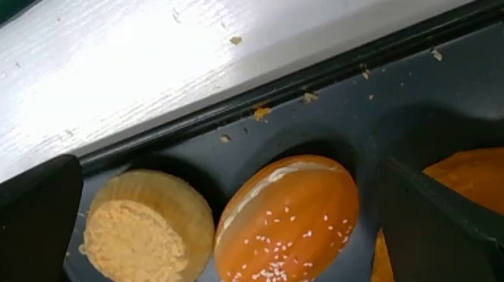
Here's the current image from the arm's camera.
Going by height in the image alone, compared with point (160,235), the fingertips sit higher.
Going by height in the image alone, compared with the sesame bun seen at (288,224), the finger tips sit higher.
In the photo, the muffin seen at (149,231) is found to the left of the gripper.
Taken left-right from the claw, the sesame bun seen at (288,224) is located 2.4 cm right.
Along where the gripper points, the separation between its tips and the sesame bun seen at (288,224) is 2.4 cm.
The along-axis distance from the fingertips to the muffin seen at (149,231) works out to 3.0 cm.
